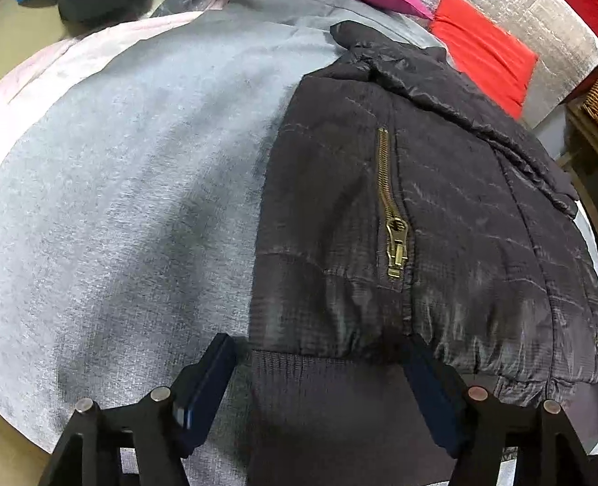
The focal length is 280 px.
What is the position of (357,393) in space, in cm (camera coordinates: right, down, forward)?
(2.4, 6.3, 10.5)

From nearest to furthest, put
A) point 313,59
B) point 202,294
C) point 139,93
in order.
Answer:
1. point 202,294
2. point 139,93
3. point 313,59

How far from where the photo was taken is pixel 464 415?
0.057 meters

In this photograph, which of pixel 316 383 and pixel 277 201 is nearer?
pixel 316 383

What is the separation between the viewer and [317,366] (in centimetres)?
10.3

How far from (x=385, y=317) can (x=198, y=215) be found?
0.106 meters

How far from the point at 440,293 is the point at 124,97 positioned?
0.275 meters

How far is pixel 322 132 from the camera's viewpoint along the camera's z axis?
175 millimetres

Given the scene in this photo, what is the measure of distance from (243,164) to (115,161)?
0.086 m

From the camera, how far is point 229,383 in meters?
0.103

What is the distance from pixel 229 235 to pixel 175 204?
0.118ft

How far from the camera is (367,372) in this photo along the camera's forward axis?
0.108 metres

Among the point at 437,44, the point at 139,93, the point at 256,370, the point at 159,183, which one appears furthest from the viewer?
the point at 437,44

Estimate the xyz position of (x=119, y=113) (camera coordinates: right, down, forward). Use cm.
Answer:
(-14.3, -10.5, 17.2)

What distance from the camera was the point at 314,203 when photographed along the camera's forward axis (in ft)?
0.461

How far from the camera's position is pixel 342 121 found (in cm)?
18.9

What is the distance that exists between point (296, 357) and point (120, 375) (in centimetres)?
7.7

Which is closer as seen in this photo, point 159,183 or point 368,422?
point 368,422

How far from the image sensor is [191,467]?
0.268 feet

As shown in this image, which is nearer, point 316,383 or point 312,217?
point 316,383

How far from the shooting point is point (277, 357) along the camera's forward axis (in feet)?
0.336

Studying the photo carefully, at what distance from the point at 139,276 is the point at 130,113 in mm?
144

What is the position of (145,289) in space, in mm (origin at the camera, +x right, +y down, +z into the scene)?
(-70, 20, 113)
